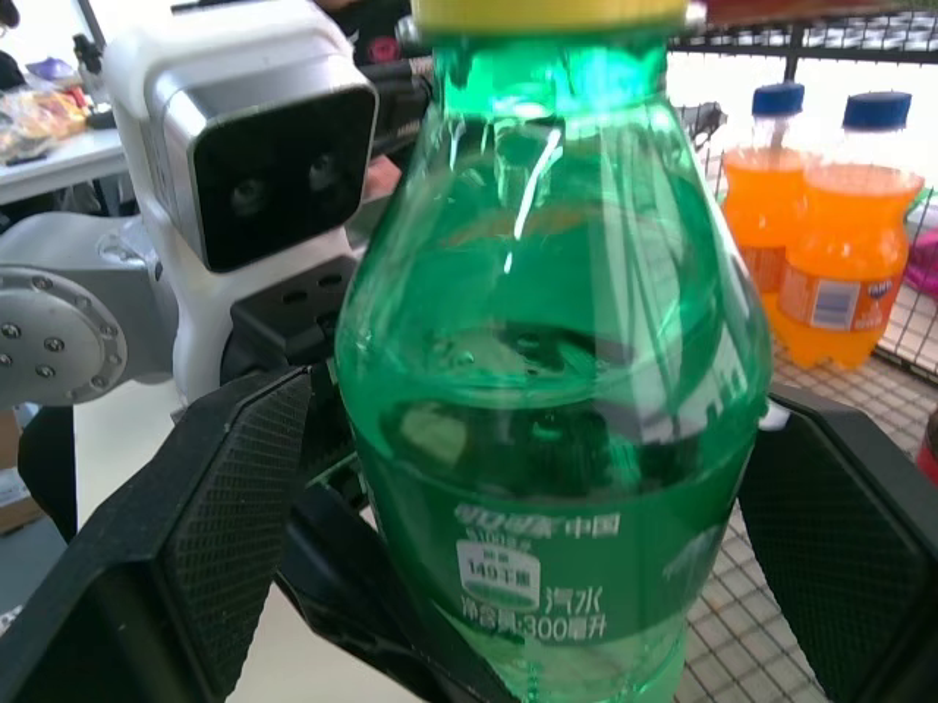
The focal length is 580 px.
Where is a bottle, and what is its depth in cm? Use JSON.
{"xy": [842, 279], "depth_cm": 32.4}
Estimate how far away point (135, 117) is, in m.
0.11
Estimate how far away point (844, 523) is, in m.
0.07
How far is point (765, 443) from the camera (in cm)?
7.9
